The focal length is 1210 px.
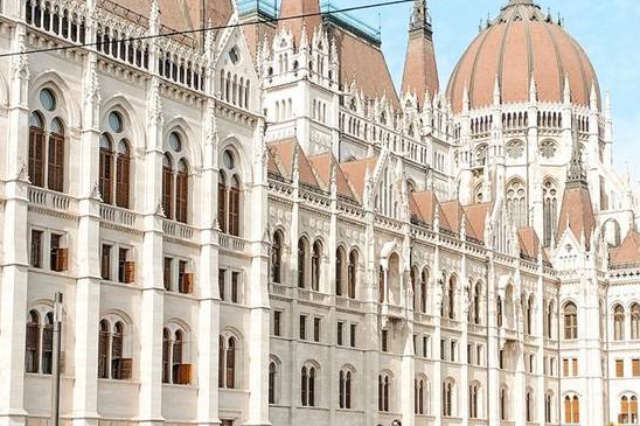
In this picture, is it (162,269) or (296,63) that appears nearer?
(162,269)

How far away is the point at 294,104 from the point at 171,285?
2933 cm

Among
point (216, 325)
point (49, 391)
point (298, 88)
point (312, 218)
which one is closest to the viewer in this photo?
point (49, 391)

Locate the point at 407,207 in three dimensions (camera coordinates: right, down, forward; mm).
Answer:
(5270, -352, 72956)

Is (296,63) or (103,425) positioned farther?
(296,63)

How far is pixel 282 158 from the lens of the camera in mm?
66870

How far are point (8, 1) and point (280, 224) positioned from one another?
21208 millimetres

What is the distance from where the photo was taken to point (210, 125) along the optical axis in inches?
2124

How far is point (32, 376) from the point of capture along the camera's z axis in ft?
146

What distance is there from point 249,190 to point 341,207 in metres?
11.7

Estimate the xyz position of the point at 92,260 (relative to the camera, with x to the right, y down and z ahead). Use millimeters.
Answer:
(-8879, 1875, 47230)

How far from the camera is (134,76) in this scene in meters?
50.8

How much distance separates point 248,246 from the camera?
56596 mm

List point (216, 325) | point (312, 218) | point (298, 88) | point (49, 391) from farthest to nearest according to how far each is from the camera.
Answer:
point (298, 88), point (312, 218), point (216, 325), point (49, 391)

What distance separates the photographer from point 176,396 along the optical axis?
50.9 metres

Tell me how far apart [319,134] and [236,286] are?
83.5ft

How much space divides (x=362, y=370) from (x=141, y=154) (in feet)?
73.6

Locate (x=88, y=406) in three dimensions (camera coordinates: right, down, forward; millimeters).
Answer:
(-8852, 7404, 46014)

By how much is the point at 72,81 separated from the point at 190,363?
13.0 meters

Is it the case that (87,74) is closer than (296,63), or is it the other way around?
(87,74)

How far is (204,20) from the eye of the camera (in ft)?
188

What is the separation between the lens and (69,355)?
152ft

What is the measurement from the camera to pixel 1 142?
44.9 m
